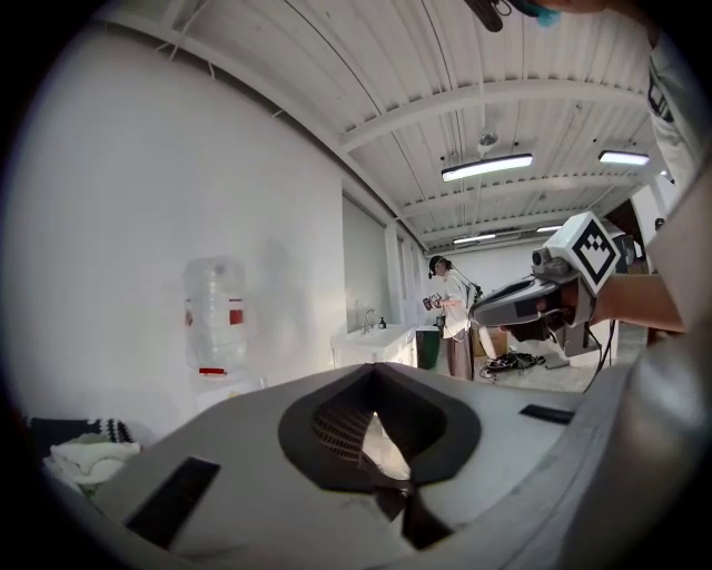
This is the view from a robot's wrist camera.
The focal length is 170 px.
[request] Depth reading at the point at (442, 220), in feet? Format: JSON
[reply] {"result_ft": 12.3}
[request] Tell me the distance from the viewpoint to the point at (324, 272). I need it in feet. Format: JSON
[reply] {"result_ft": 4.6}
[request] The point at (442, 220) from the point at (323, 355), distance, in feet? Format: JSON
[reply] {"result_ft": 12.7}
